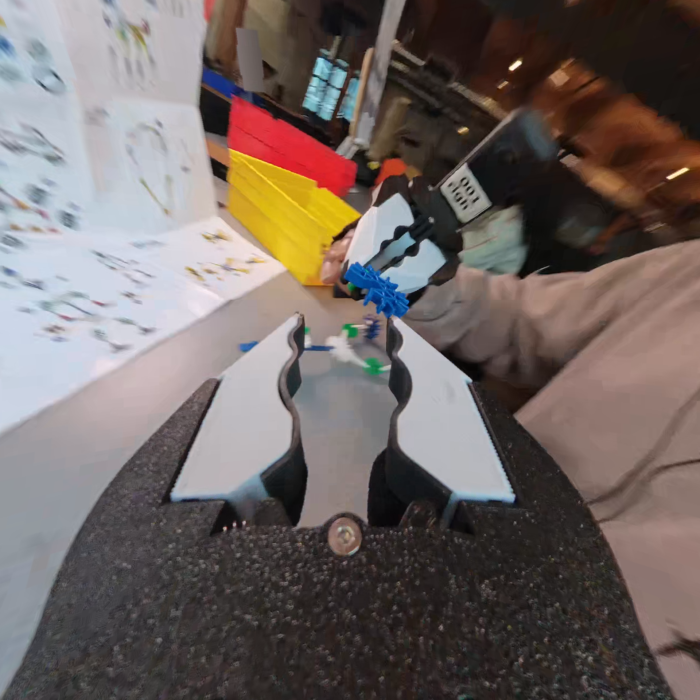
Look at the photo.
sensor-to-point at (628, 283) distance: 34.3 cm
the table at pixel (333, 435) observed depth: 27.7 cm
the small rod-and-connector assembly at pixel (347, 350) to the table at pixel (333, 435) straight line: 11.9 cm
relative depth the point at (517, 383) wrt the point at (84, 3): 20.8 cm
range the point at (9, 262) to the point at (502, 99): 645.0 cm
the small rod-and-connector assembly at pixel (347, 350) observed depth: 36.5 cm
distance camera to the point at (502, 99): 464.0 cm
